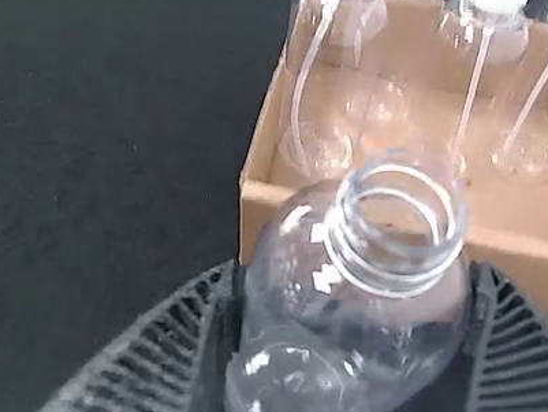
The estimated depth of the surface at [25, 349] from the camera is 0.249 m.
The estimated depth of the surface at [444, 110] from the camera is 0.334 m.
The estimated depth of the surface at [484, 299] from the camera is 0.117 m.
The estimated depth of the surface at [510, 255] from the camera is 0.233 m.
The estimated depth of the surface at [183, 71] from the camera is 0.334 m.
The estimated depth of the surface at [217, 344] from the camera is 0.117 m.
